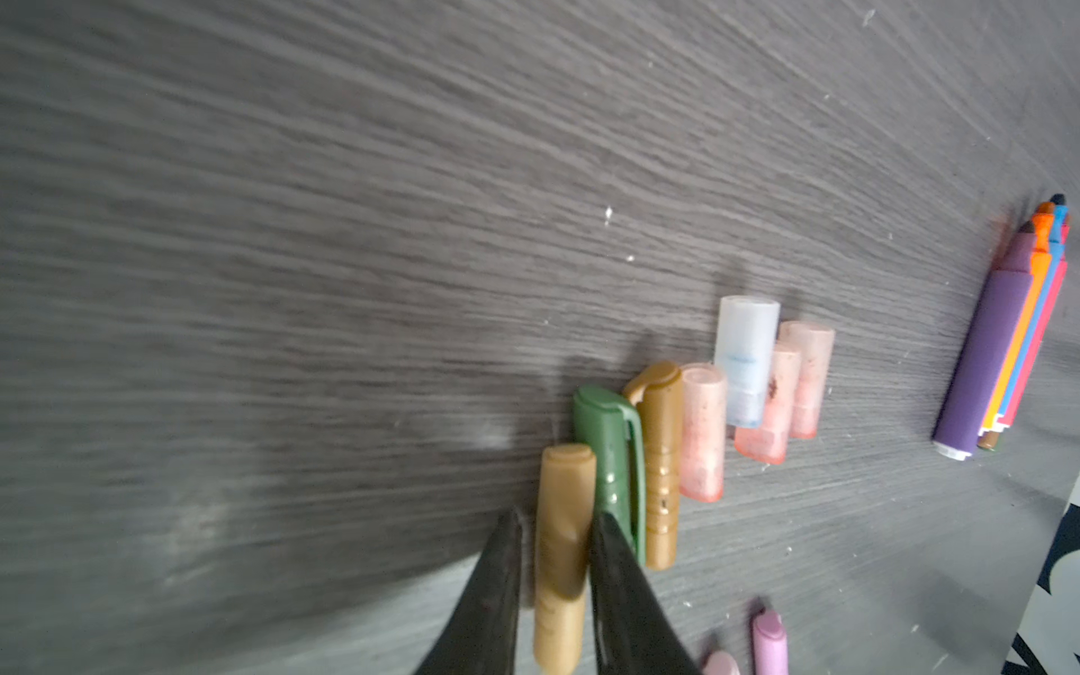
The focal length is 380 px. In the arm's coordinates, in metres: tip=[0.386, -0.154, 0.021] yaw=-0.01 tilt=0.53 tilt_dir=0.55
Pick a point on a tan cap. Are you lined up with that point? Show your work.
Tan cap: at (564, 479)
Where the gripper would land: (551, 540)
Gap right in the picture ~ 0.001 m
Gap up in the picture ~ 0.018 m
Picture right, in the arm's axes = (cos(yaw), sin(yaw)) = (cos(-0.01), sin(-0.01)) = (1.000, -0.010)
Picture up, in the arm's axes = (-sin(yaw), cos(yaw)) = (0.010, 1.000)
Move = gap right * picture right + gap up * picture up = 0.001 * (1.000, -0.010) + 0.018 * (0.010, 1.000) = (0.001, 0.018) m
Goal = tip + move = (0.386, -0.154) + (0.001, 0.018) = (0.387, -0.136) m
Distance to move = sqrt(0.001**2 + 0.018**2) = 0.018 m
Lined up (within 0.02 m)? 0.018 < 0.02, so yes
